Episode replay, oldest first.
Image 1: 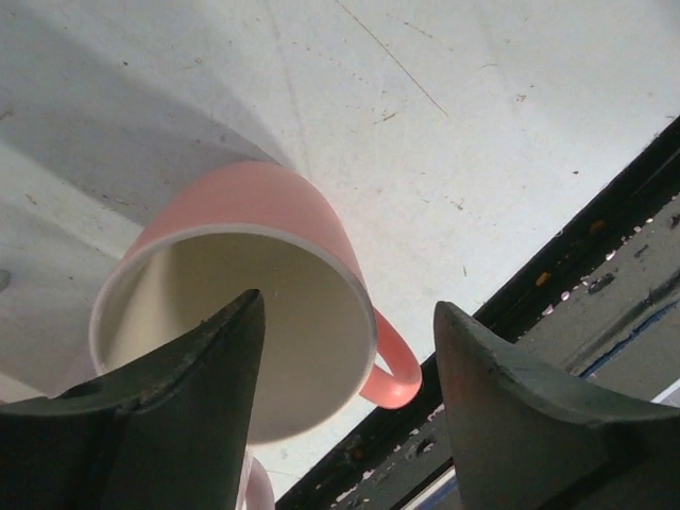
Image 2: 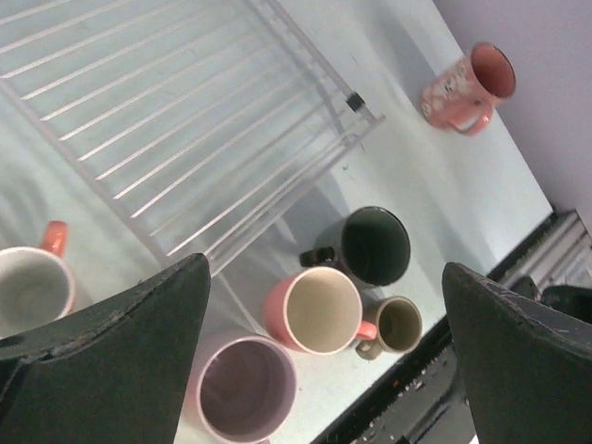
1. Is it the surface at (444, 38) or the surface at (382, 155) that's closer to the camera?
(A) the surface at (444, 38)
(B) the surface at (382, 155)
B
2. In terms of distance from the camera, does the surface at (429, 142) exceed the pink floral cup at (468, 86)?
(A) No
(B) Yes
B
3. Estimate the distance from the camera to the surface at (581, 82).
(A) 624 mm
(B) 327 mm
A
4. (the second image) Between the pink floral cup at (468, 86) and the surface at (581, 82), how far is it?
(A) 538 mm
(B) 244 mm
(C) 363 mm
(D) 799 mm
B
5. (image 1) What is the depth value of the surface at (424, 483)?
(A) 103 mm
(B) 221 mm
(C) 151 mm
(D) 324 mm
D
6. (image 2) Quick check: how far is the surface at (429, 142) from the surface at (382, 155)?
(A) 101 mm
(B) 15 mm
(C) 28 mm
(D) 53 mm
A
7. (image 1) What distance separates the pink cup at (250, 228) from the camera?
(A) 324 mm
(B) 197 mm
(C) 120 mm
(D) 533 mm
C
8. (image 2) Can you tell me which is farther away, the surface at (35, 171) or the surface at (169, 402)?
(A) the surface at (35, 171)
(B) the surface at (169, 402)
A
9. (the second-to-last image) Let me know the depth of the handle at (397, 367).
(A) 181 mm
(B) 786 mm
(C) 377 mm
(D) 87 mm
A
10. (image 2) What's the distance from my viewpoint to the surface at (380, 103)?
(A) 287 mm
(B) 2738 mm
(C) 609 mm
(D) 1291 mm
C
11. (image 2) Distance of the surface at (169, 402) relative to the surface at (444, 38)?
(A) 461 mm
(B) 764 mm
B
